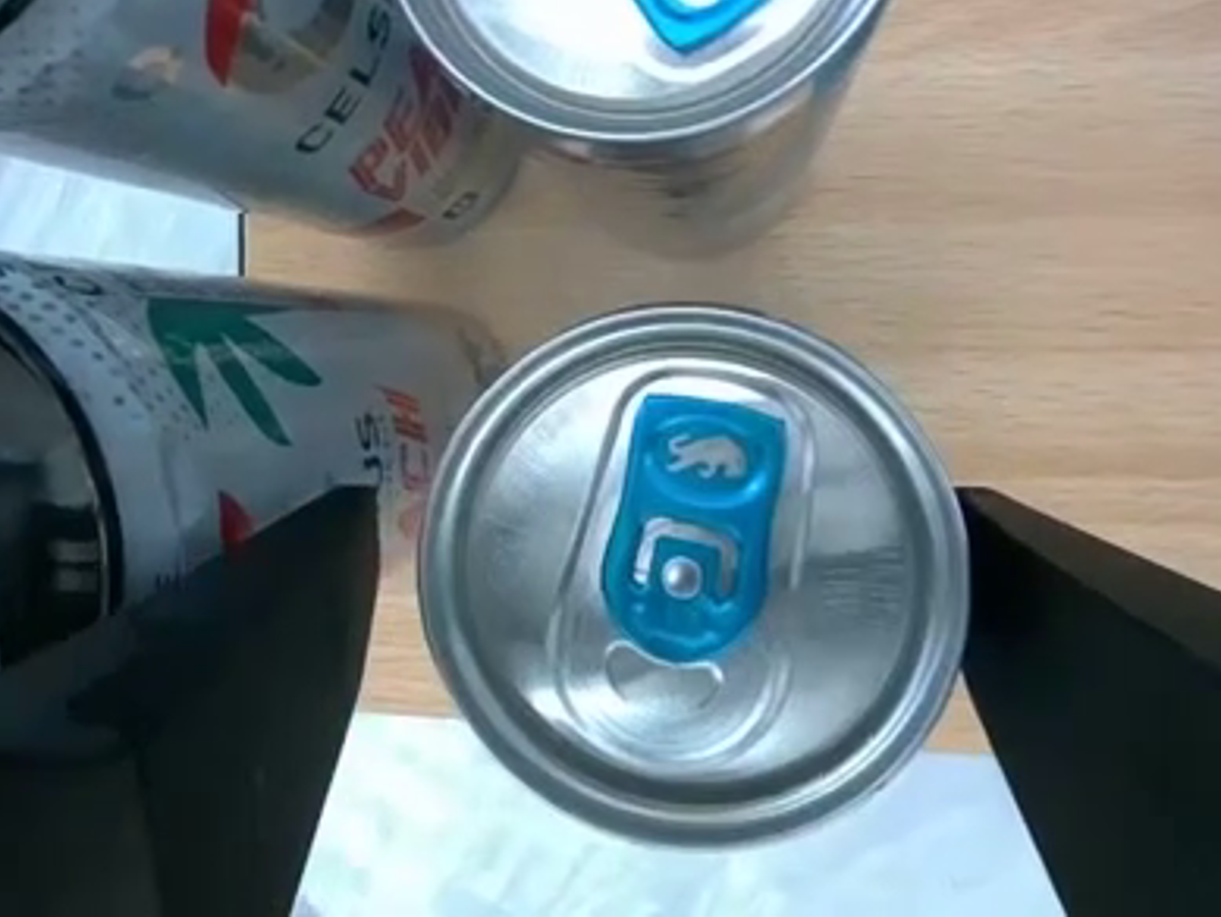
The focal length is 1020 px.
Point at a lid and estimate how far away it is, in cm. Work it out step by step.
Pixel: (692, 585)
Edge pixels: (422, 574), (965, 574)
Apparent size = 965 - 422 = 543 px
True size: about 5.0 cm
Distance = focal length * true size / apparent size = 1020 * 5.0 / 543 = 9.4 cm
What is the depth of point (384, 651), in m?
0.240
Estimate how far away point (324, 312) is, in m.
0.149
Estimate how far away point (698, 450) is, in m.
0.097
